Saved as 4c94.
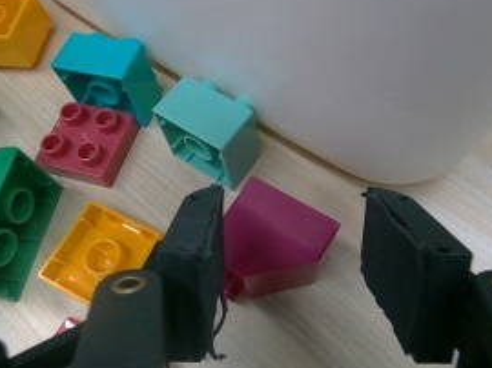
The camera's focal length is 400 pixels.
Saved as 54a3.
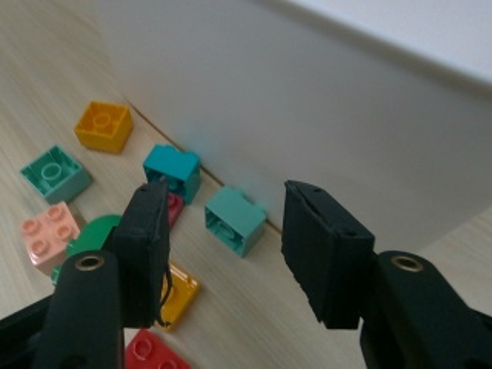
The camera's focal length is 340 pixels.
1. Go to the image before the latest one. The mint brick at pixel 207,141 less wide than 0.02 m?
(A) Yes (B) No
(B) No
